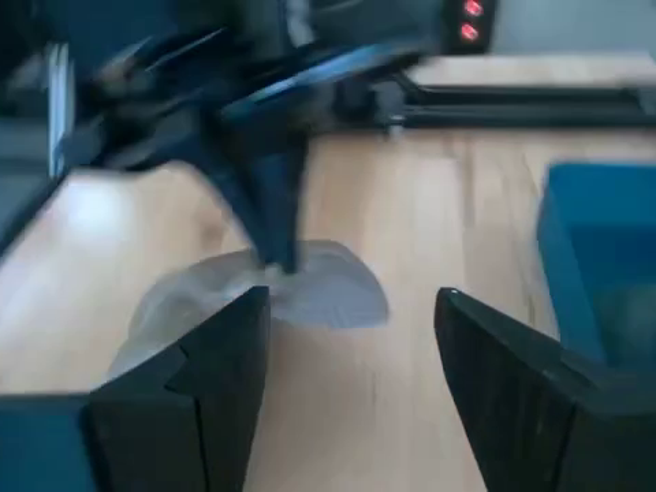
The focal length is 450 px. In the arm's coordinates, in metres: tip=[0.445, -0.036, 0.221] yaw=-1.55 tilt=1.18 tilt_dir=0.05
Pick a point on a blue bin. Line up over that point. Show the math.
Blue bin: at (641, 223)
Spot straight below the gripper: below the image
Gap right in the image: about 0.283 m
Gap up in the image: about 0.243 m
Image right, in the arm's axes = (cos(yaw), sin(yaw)) = (cos(-1.55), sin(-1.55)) = (0.021, -1.000)
Image up, in the arm's axes = (-sin(yaw), cos(yaw)) = (1.000, 0.021)
Move = gap right * image right + gap up * image up = 0.283 * (0.021, -1.000) + 0.243 * (1.000, 0.021) = (0.249, -0.278) m
New position = tip + move = (0.445, -0.036) + (0.249, -0.278) = (0.694, -0.314) m
Distance to move = sqrt(0.249^2 + (-0.278)^2) = 0.373 m
Lined up before moving (within 0.02 m)? 0.373 >= 0.02, so no
